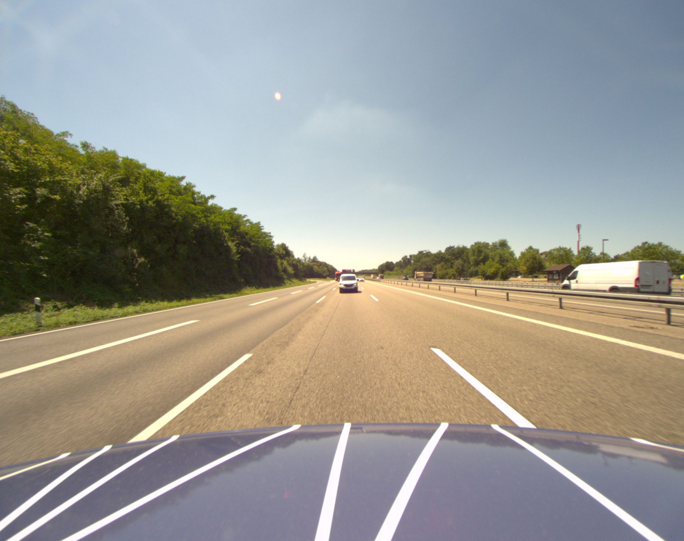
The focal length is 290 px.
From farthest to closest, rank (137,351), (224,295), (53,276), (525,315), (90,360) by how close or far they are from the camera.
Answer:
1. (224,295)
2. (53,276)
3. (525,315)
4. (137,351)
5. (90,360)

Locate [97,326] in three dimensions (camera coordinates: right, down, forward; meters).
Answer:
(-9.09, 2.10, 10.76)

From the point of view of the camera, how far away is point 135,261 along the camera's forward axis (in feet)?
61.9

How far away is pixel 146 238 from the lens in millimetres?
21317

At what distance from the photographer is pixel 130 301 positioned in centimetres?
1735

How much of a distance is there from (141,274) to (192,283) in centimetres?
762

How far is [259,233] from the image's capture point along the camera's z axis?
45.7 metres

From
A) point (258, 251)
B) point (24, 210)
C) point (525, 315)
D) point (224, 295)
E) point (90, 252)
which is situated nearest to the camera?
point (525, 315)

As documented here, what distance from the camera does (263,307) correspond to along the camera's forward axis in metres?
16.2

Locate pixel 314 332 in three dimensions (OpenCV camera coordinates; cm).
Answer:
(-81, 187, 852)

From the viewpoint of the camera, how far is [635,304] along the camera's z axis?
322 inches

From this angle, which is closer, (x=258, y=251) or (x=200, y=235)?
(x=200, y=235)

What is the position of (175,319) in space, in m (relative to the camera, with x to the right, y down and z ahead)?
(-7.09, 2.08, 12.28)

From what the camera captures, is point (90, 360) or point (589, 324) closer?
point (90, 360)

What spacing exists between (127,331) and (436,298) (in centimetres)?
1612

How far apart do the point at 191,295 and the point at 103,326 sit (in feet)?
41.6

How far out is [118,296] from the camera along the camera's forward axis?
16.6 m

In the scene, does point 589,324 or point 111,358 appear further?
point 589,324

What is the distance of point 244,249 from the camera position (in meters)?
40.8

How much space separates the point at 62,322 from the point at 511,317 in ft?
54.2

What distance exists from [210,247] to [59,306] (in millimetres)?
17833

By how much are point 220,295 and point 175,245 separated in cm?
592

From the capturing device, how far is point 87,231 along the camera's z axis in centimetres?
1729
